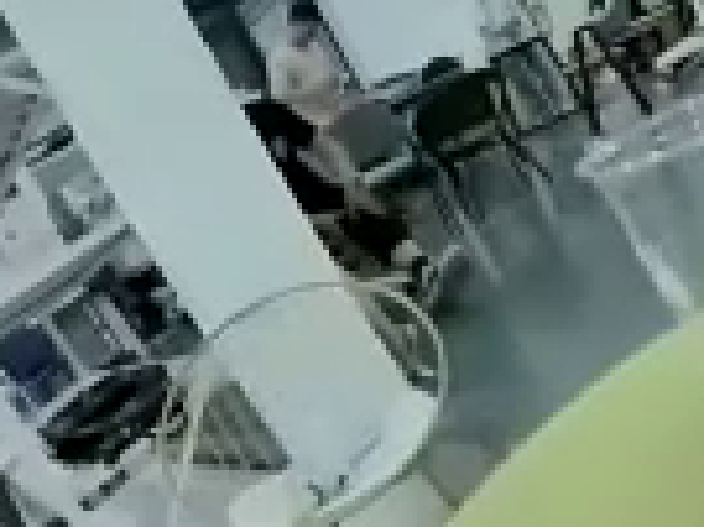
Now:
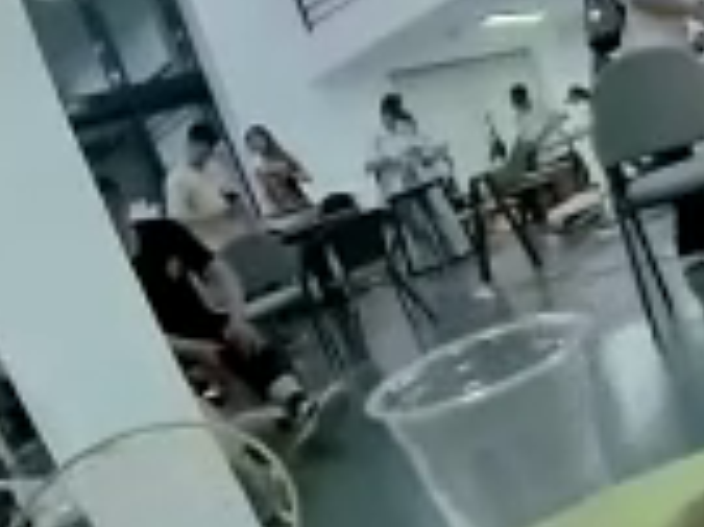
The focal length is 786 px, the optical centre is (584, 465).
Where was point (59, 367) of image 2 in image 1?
[194, 243]
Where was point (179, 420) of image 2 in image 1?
[319, 280]
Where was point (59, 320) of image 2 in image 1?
[188, 197]
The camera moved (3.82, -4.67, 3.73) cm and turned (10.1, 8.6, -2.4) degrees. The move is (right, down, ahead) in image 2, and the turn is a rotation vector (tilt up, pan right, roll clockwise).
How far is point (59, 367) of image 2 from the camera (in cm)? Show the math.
Match in image 1: (194, 243)
Lens distortion: too large to triangulate
Estimated depth ≈ 136.8 cm
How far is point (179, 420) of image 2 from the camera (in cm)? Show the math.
Match in image 1: (319, 280)
Lens distortion: too large to triangulate
Estimated depth ≈ 152.2 cm
